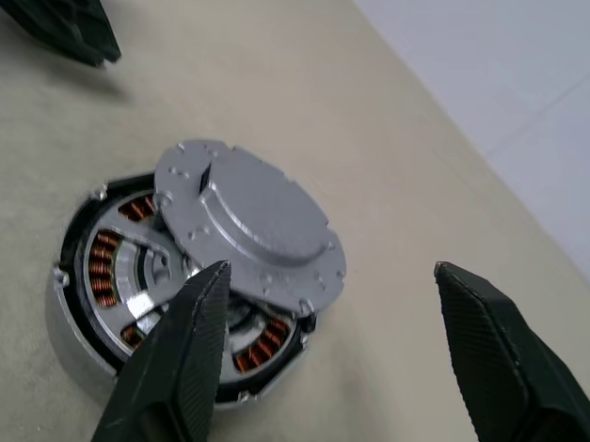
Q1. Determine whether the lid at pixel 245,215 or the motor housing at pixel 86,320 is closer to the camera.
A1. The motor housing.

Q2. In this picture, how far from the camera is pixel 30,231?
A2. About 149 millimetres.

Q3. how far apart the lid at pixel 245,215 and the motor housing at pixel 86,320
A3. About 61 millimetres.

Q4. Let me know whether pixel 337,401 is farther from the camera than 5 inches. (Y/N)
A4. Y.

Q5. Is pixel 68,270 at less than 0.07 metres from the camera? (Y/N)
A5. N.

